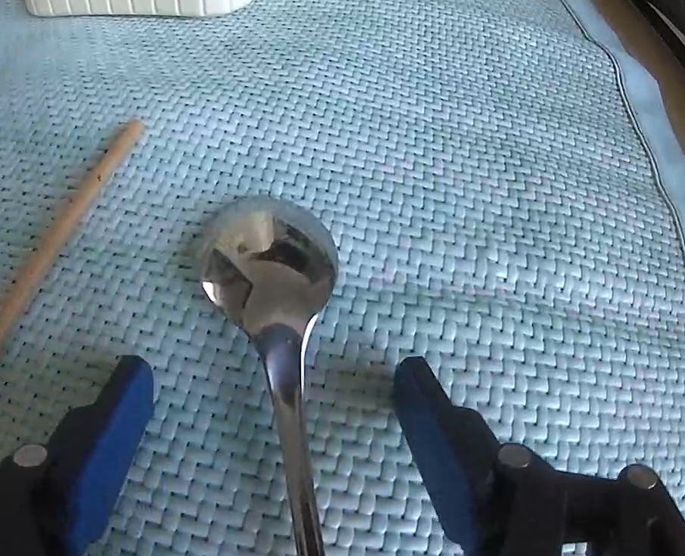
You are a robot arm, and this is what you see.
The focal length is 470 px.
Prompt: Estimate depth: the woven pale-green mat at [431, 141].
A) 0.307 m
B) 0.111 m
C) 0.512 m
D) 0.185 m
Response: D)

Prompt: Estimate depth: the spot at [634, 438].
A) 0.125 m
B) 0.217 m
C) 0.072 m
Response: A)

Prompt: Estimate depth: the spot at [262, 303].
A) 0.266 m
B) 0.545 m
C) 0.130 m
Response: C)

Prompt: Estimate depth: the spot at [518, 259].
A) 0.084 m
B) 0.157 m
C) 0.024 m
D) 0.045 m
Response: B)

